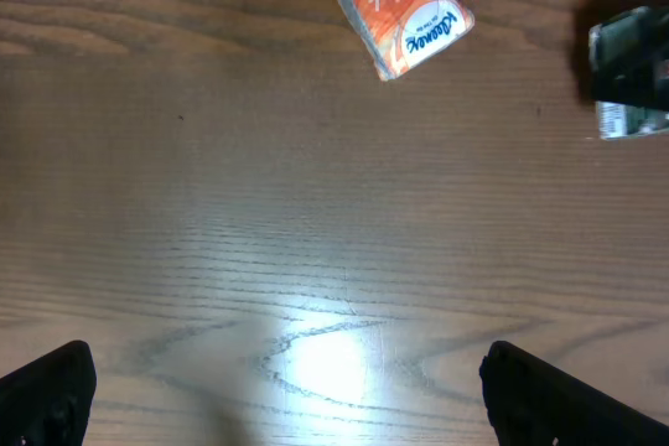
<question>Measured only along the gripper's pointing direction, how far away from the fingertips is the snack bag at (406, 29)?</question>
<answer>16.6 cm.</answer>
<question>Along the gripper frame's vertical axis, how far is the snack bag at (406, 29) from where the gripper points?</question>
<answer>Up by 7.2 cm.</answer>
<question>In this wrist-cam shot, is the snack bag at (406, 29) on the left or the right side of the fingers?</question>
<answer>Right.</answer>
